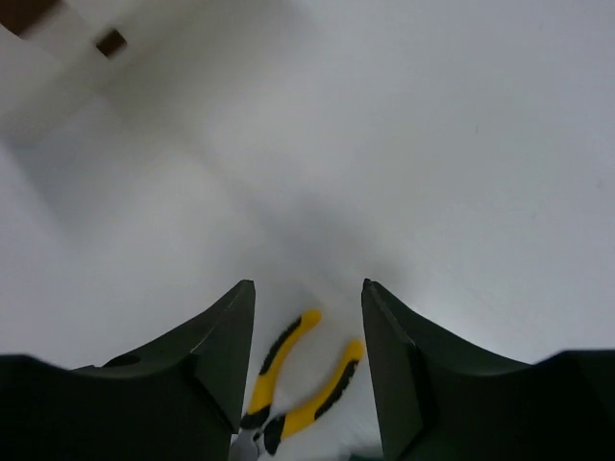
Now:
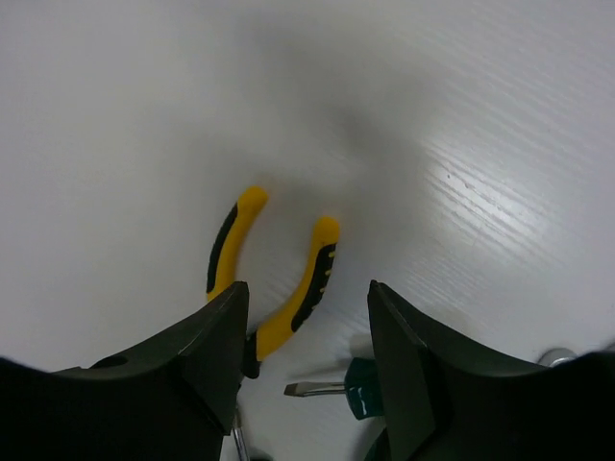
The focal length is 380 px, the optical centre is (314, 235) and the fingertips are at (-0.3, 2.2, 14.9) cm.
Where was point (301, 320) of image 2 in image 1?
[322, 411]
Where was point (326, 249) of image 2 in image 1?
[353, 362]
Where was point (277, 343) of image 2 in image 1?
[300, 427]
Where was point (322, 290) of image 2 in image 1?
[343, 391]
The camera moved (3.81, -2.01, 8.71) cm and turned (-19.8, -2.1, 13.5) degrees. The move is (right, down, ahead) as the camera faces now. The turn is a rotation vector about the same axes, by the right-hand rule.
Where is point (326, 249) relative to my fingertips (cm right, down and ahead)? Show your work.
Same point in image 1: (353, 362)
Lens distortion: small
Without the rotation = (353, 362) rotated by (19.8, 2.1, -13.5) degrees = (377, 214)
Disparity in x = 377 - 326 = 51 px
Pixels from centre = 377 - 314 = 63 px
Depth = (focal length · move right - pixels from centre · move ahead) / disparity = (380 · 3.81 - 63 · 8.71) / 51 = (1447.8 - 548.73) / 51 = 899.07 / 51 = 17.6 cm
Right of the camera = (x - centre x) · depth / focal length = (326 - 314) · 17.6 / 380 = 0.6 cm
Down from the camera = (y - centre y) · depth / focal length = (249 - 235) · 17.6 / 380 = 0.6 cm
From the fingertips = (right, down, depth) - fingertips = (0.6, 0.6, 17.6) - (-0.3, 2.2, 14.9) = (0.9, -1.6, 2.7) cm
If I closed now, would that point be between the fingertips? no
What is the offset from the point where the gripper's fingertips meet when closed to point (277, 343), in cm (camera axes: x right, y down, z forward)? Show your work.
Same point in image 1: (300, 427)
Lens distortion: small
Without the rotation = (300, 427) rotated by (19.8, 2.1, -13.5) degrees = (341, 280)
Disparity in x = 341 - 277 = 64 px
Pixels from centre = 341 - 314 = 27 px
Depth = (focal length · move right - pixels from centre · move ahead) / disparity = (380 · 3.81 - 27 · 8.71) / 64 = (1447.8 - 235.17) / 64 = 1212.63 / 64 = 18.9 cm
Right of the camera = (x - centre x) · depth / focal length = (277 - 314) · 18.9 / 380 = -1.8 cm
Down from the camera = (y - centre y) · depth / focal length = (343 - 235) · 18.9 / 380 = 5.4 cm
From the fingertips = (right, down, depth) - fingertips = (-1.8, 5.4, 18.9) - (-0.3, 2.2, 14.9) = (-1.5, 3.2, 4.0) cm
If I closed now, would that point be between the fingertips? no
